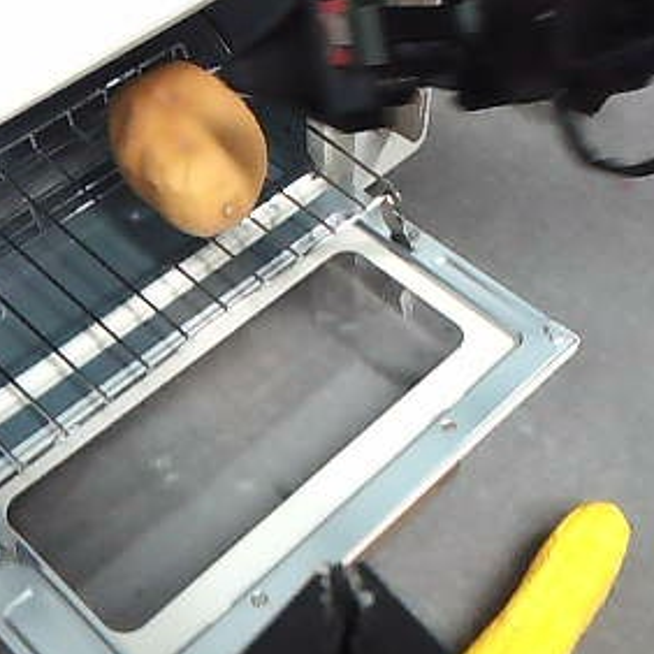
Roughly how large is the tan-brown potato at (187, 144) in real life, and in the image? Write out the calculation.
Physical size ~ 8.1 cm
Opposite edges: (126, 84), (251, 208)
Apparent size = sqrt((251 - 126)**2 + (208 - 84)**2) = 176 px
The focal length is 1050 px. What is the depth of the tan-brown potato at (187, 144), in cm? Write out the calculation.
Distance = focal length * physical size / apparent size = 1050 * 8.1 / 176 = 48.3 cm
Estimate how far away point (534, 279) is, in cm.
60.6
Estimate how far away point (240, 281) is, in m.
0.549
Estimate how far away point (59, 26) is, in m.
0.401
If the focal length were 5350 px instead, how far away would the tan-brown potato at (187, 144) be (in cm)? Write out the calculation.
Distance = focal length * physical size / apparent size = 5350 * 8.1 / 176 = 246.2 cm
